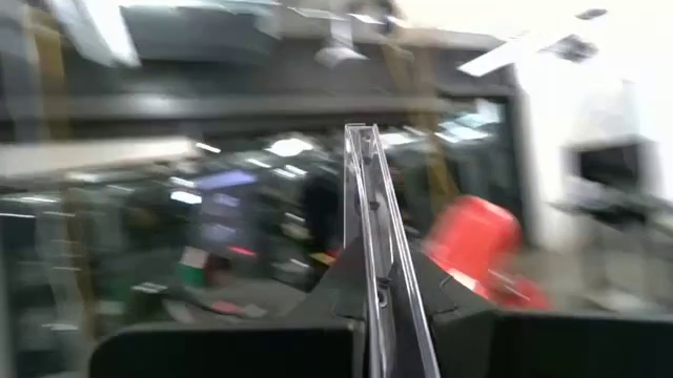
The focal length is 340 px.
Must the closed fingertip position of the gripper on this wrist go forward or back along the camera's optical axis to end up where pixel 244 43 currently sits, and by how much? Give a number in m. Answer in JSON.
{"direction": "forward", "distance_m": 3.167}

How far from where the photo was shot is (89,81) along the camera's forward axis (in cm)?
324.5

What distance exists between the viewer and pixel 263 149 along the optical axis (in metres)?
3.789

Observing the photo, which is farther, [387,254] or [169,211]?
[169,211]

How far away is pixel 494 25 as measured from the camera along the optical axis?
12.236 feet

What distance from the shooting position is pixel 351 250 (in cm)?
9.2

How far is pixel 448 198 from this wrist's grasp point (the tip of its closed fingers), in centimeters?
396.8

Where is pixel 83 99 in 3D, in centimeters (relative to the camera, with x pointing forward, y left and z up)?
(323.9, 249.9, 86.8)

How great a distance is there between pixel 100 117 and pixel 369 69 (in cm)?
284.5

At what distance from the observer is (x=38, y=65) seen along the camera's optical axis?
3.087 metres

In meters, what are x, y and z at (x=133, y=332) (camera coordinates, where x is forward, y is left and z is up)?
(0.034, 0.021, -0.014)

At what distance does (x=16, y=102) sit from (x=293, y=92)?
2.526 metres

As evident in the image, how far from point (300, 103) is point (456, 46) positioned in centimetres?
199.6

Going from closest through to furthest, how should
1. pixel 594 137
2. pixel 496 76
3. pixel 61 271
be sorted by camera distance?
1. pixel 61 271
2. pixel 594 137
3. pixel 496 76

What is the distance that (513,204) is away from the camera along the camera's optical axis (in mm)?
3977

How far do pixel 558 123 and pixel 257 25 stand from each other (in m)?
3.318

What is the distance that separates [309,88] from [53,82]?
243.8cm

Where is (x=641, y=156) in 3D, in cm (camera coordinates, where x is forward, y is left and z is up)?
(300.3, -267.7, 28.7)

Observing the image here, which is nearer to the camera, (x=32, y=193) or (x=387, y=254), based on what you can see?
(x=387, y=254)

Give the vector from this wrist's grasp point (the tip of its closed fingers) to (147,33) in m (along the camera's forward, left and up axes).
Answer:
(2.936, 1.775, 1.433)

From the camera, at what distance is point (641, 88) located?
3.168m

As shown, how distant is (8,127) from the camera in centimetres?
302.3

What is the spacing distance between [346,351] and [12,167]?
4293 millimetres

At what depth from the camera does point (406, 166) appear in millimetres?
3904

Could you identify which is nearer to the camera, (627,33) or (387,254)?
(387,254)

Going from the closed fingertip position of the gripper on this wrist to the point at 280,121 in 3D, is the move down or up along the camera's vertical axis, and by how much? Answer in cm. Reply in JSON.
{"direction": "up", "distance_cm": 77.8}

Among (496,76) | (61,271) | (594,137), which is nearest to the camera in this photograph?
(61,271)
